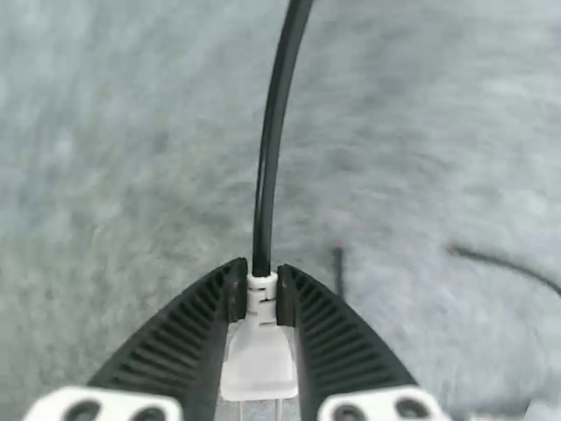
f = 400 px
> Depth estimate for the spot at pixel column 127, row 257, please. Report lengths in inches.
5.6 in
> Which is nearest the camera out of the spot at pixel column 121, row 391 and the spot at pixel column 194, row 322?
The spot at pixel column 121, row 391
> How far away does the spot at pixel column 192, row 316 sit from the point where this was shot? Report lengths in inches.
4.0 in
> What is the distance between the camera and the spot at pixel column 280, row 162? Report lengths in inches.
6.0 in
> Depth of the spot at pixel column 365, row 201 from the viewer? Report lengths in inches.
6.6 in
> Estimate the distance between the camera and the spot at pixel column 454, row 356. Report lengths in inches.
7.8 in
